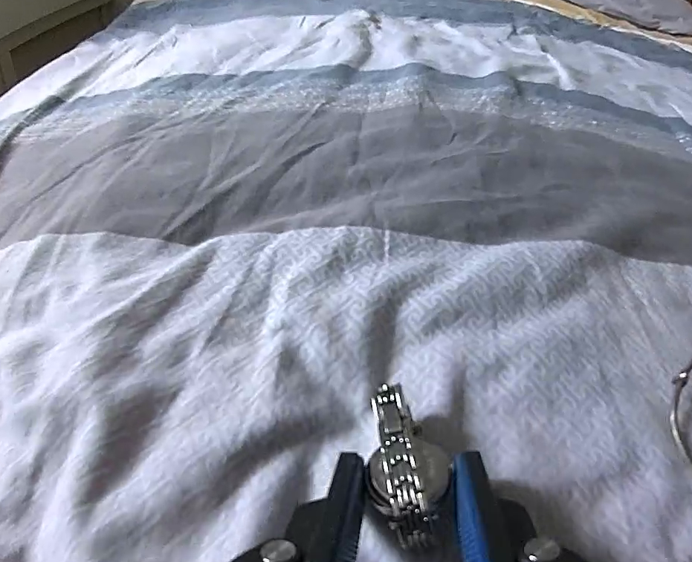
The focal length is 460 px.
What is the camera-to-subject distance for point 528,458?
0.414 feet

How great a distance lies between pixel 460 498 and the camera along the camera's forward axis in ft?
0.297

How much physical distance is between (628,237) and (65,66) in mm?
807

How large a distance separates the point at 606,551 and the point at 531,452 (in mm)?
41

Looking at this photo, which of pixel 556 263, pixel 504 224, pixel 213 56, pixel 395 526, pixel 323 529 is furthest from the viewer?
pixel 213 56

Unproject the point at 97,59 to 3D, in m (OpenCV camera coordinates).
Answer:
(-0.394, -0.354, 0.576)

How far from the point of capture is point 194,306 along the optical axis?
0.180 meters

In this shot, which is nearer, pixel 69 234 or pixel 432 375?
pixel 432 375

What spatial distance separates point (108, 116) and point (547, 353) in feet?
1.329

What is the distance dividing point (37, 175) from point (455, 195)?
12.21 inches

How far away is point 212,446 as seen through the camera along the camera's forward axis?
5.25 inches

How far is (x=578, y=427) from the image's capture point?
13.2 centimetres

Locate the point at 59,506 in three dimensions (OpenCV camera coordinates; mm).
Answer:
(-98, 68, 115)

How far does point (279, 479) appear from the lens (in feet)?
0.413

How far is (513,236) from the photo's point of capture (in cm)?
20.5

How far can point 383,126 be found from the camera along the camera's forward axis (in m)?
0.295

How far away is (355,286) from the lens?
18.4 cm

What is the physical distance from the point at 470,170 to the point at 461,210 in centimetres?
4.2

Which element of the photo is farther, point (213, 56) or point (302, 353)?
point (213, 56)

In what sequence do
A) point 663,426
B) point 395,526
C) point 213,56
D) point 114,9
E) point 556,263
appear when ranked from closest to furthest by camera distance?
point 395,526
point 663,426
point 556,263
point 213,56
point 114,9

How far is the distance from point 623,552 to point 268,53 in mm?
522

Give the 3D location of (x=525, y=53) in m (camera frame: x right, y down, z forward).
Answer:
(0.209, -0.292, 0.487)
